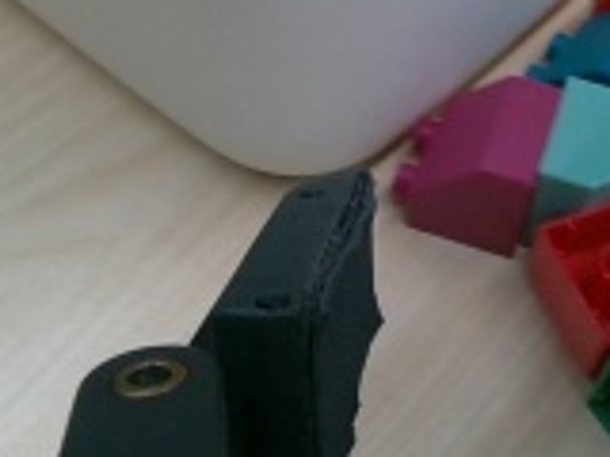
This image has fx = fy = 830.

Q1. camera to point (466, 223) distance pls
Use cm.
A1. 19.8cm.

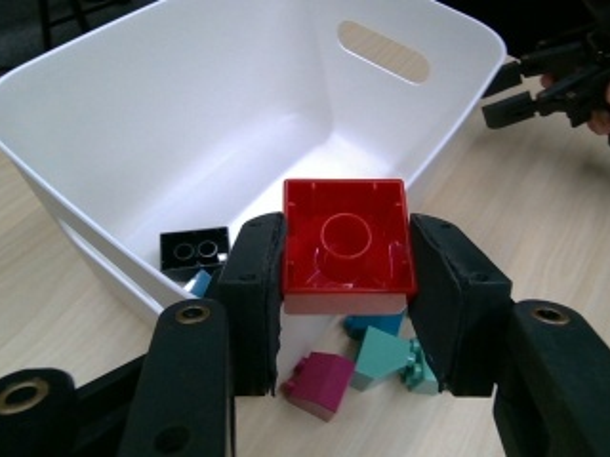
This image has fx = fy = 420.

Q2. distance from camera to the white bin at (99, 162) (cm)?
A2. 26.6cm.

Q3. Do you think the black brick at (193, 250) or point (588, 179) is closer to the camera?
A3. The black brick at (193, 250).

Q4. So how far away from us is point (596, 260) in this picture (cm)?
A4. 35.3cm.

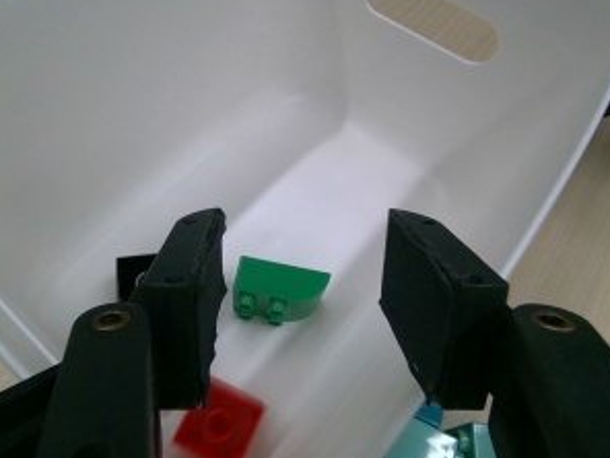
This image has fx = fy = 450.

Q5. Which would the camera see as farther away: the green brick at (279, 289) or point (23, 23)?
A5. The green brick at (279, 289).

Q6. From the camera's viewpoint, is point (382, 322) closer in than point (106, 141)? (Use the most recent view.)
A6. No.

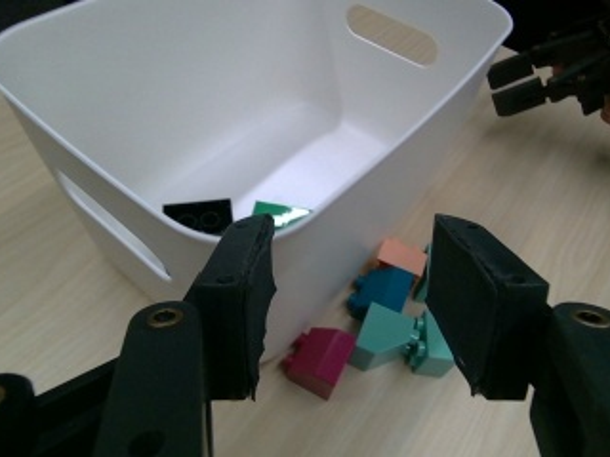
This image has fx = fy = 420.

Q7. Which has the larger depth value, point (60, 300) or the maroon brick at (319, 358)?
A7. Point (60, 300).

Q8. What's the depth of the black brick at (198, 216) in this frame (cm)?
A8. 29.3cm.

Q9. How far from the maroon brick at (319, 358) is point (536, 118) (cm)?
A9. 37.4cm.

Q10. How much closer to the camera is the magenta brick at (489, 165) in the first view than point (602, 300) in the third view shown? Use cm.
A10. 11.6cm.

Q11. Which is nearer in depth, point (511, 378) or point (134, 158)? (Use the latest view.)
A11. Point (511, 378).

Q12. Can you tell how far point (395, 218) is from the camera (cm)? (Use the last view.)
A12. 29.2cm.

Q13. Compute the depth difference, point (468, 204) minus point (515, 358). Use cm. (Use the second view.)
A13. 30.7cm.

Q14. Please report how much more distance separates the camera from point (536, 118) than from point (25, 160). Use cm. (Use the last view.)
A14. 9.4cm.

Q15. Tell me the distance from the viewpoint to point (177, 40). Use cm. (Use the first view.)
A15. 18.3cm.

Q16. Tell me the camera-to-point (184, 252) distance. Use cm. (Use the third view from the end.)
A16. 29.4cm.

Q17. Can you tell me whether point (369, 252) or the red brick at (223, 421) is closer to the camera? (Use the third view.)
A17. The red brick at (223, 421).

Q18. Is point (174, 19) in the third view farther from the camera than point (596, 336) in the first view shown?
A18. Yes.

